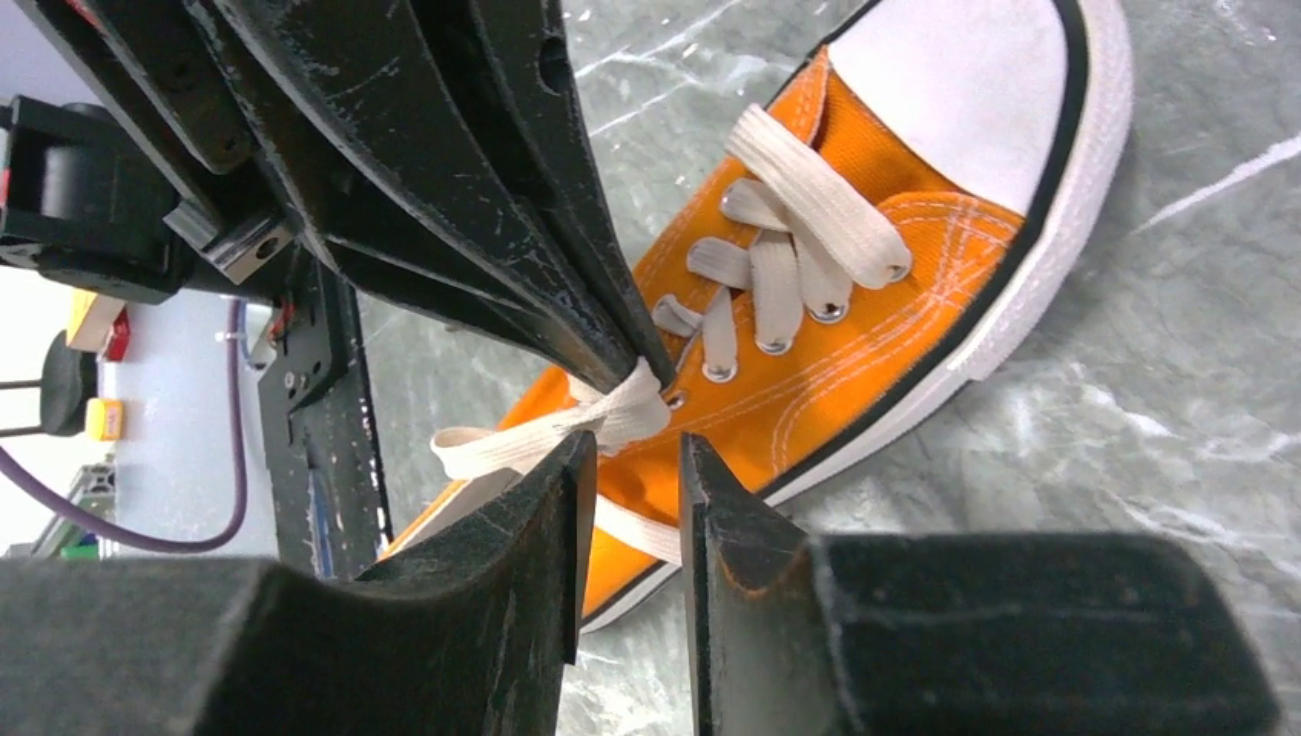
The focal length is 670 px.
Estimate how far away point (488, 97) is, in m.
0.111
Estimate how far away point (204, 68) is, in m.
0.091
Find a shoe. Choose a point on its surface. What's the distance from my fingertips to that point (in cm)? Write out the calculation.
Where the fingertips would meet: at (636, 448), depth ≈ 14.9 cm
Shoe: at (852, 275), depth ≈ 13.8 cm
Forward = object depth - fingertip depth = 13.8 - 14.9 = -1.1 cm
Right of the fingertips ≈ 4.5 cm
Down from the fingertips ≈ -3.7 cm
Distance = √(forward² + right² + down²) = √((-1.1)² + 4.5² + (-3.7)²) = 5.9 cm
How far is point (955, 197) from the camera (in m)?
0.138
